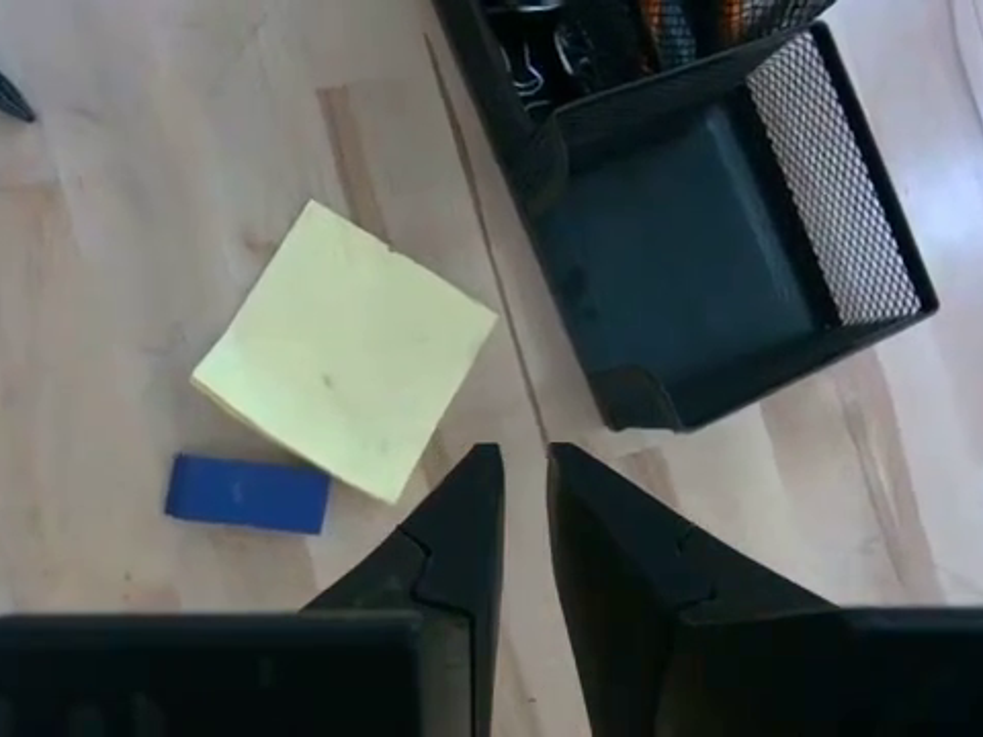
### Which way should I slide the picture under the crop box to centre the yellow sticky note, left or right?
right

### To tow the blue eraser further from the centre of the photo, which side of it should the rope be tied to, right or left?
left

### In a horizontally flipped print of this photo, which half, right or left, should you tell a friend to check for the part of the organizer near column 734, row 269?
left

